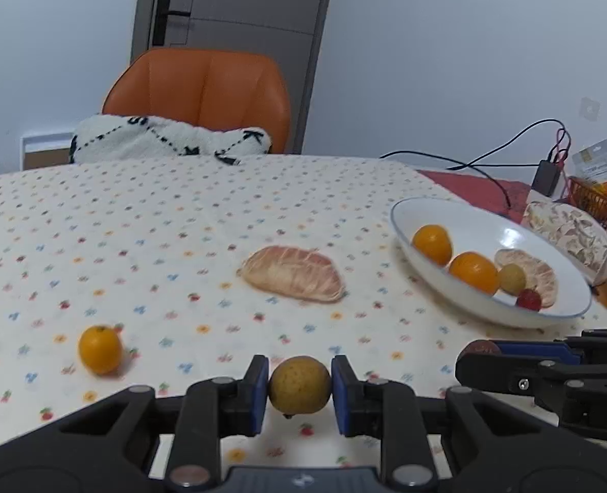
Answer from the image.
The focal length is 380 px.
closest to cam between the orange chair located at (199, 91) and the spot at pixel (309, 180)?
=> The spot at pixel (309, 180), it seems.
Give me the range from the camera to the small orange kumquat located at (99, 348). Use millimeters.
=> It's 167 mm away.
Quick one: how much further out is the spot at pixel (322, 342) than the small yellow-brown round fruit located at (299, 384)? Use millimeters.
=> I'd say 99 mm.
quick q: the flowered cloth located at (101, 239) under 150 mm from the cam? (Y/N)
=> N
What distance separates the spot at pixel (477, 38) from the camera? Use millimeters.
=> Looks like 959 mm.
